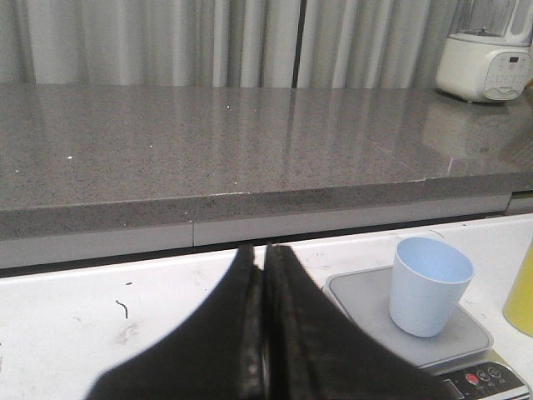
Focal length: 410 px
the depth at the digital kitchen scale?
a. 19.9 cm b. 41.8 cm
b
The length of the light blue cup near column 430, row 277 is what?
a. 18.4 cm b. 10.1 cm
b
